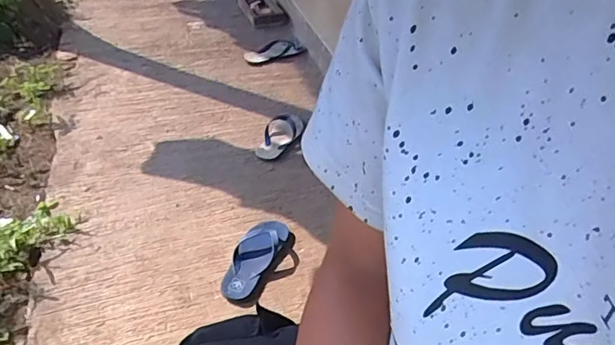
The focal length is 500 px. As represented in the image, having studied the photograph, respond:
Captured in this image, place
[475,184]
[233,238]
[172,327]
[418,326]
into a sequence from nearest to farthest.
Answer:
1. [475,184]
2. [418,326]
3. [172,327]
4. [233,238]

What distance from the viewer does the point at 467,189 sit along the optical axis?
10.06 inches

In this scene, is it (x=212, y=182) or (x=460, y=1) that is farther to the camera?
(x=212, y=182)

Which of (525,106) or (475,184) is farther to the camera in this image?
(475,184)

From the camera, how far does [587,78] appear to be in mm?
197

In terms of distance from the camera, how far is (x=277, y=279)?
123.1cm

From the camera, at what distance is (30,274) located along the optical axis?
1.250 m

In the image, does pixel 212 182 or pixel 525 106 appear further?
pixel 212 182

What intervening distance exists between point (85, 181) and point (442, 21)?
1.475 metres

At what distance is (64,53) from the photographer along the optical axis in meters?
2.065

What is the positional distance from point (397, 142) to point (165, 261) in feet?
3.694

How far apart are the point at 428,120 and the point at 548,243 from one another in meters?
0.085

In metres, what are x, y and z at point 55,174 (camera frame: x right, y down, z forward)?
(-0.785, 0.006, 1.542)

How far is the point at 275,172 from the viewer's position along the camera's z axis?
1533mm

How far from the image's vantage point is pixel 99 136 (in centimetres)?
166.8

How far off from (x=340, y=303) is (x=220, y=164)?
47.74 inches

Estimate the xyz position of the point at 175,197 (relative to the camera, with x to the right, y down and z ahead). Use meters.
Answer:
(-0.387, 0.072, 1.449)

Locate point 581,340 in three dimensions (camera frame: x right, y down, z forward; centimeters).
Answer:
(13.8, 8.5, 24.9)

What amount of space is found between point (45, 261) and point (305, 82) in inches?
43.67

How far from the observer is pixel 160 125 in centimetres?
172.3

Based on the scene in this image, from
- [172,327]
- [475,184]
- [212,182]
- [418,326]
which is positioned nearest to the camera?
[475,184]

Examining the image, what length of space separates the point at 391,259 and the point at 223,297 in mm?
972

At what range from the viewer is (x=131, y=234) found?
1340 mm
